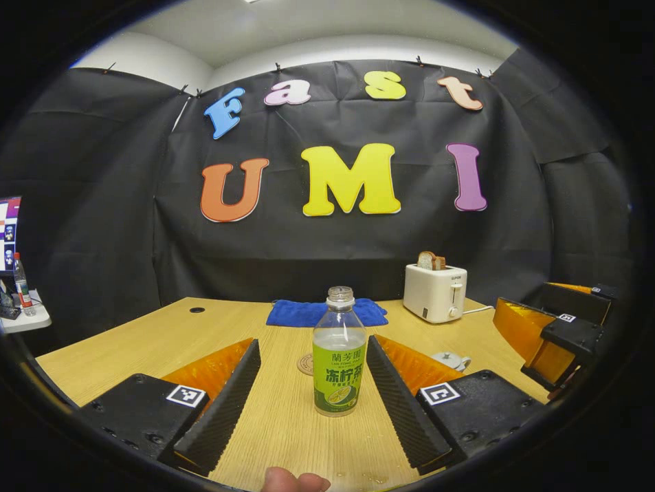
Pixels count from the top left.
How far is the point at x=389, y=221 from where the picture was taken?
From the lens, the point at x=389, y=221 is about 28.1 in away.
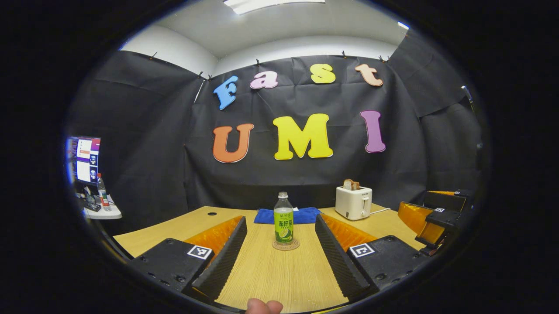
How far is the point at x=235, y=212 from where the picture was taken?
From the lens, the point at x=235, y=212 is about 28.0 in away.
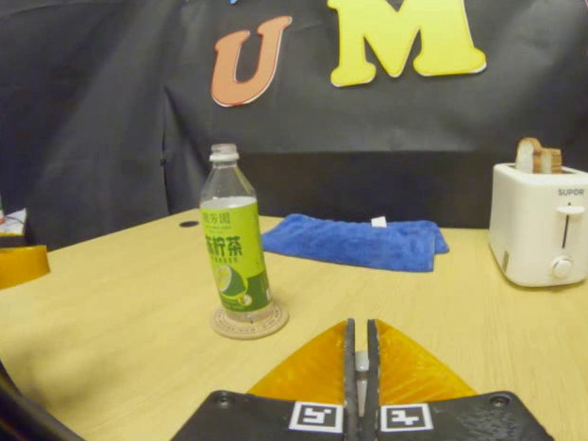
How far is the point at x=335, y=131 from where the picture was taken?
From the lens, the point at x=335, y=131 is about 26.4 in away.
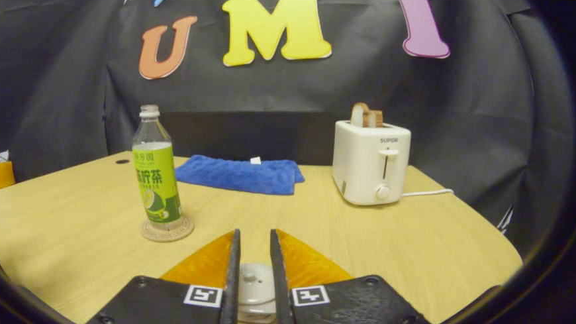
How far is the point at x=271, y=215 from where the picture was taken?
From the lens, the point at x=271, y=215 is about 15.0 in away.
